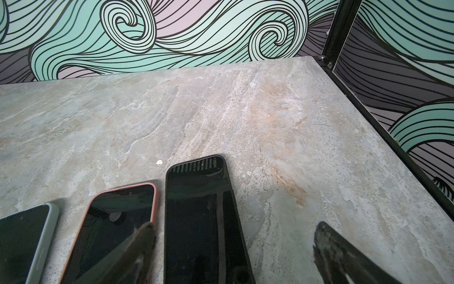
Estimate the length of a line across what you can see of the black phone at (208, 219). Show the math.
Real size ≈ 7.5 cm
Edges: (164, 219), (239, 219)
Size in pixels = 239 − 164 = 75 px
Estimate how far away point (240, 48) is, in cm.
40.4
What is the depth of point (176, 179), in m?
0.19
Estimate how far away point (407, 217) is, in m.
0.16
